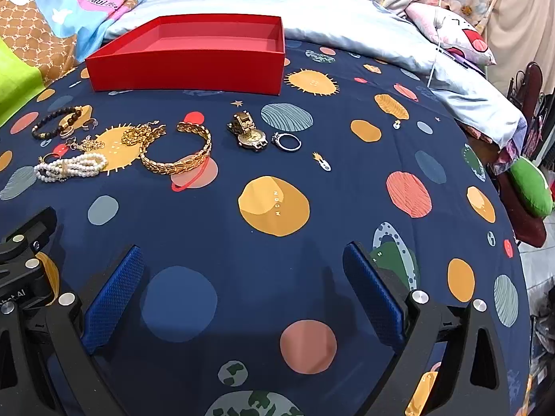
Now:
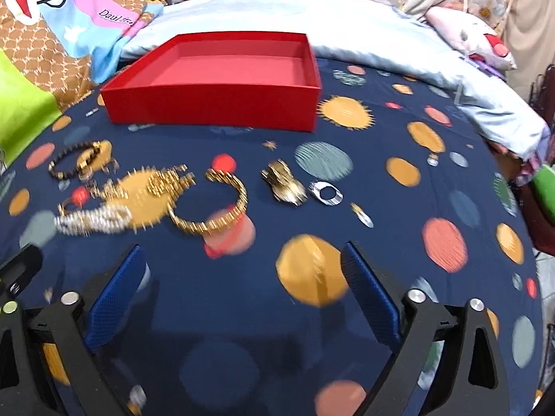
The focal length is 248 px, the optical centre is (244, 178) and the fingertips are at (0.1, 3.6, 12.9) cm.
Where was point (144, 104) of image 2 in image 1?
[124, 71]
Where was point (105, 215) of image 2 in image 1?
[82, 162]
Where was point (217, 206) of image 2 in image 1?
[185, 152]
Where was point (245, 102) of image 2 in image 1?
[216, 66]
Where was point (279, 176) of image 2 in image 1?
[243, 124]
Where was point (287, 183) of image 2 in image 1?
[249, 131]
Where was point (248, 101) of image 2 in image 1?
[218, 65]
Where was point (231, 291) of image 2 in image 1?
[192, 221]
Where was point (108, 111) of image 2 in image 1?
[91, 79]
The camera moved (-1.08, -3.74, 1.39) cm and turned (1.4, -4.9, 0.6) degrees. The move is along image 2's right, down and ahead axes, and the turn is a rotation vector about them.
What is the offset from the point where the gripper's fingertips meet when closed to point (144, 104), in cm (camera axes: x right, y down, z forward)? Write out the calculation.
In image 1: (124, 71)
Lens distortion: too large to triangulate
Depth by eye ≈ 24.3 cm
Right of the camera ≈ -10.8 cm
Down from the camera ≈ -7.9 cm
From the fingertips = (right, down, depth) − fingertips = (-10.8, -7.9, 24.3) − (0.1, 3.6, 12.9) = (-10.9, -11.5, 11.4) cm
Between the fingers? no
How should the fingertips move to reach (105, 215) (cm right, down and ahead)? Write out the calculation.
In image 1: (82, 162)
Lens distortion: too large to triangulate
Depth by eye ≈ 16.9 cm
Right of the camera ≈ -10.8 cm
Down from the camera ≈ 2.9 cm
From the fingertips = (right, down, depth) − fingertips = (-10.8, 2.9, 16.9) − (0.1, 3.6, 12.9) = (-10.9, -0.7, 4.0) cm
Between the fingers? no
